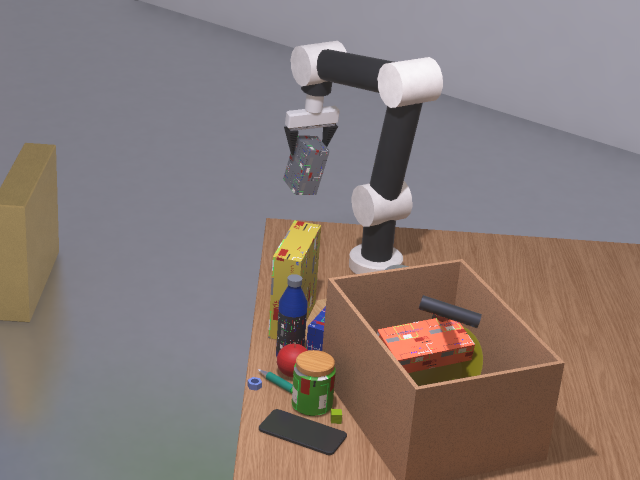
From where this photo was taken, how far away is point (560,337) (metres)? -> about 2.86 meters
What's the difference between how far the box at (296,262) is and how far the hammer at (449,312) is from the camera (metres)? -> about 0.36 meters
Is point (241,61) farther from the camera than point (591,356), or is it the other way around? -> point (241,61)
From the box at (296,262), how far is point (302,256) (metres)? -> about 0.02 meters
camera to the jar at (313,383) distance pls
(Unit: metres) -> about 2.50 meters
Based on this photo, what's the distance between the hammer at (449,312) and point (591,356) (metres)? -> about 0.61 meters
